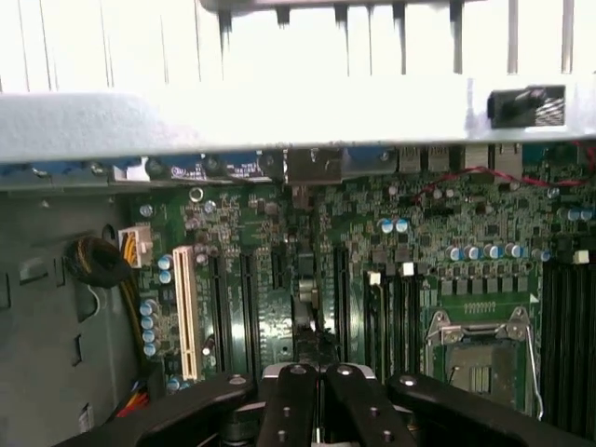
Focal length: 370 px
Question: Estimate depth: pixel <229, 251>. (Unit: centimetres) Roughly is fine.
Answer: 24cm

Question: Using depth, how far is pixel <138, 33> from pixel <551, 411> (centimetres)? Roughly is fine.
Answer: 39cm

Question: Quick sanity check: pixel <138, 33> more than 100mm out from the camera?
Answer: yes

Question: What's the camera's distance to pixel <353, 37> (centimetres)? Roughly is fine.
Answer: 25cm

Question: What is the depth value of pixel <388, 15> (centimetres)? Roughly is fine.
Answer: 25cm

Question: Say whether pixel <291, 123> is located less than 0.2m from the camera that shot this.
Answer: yes

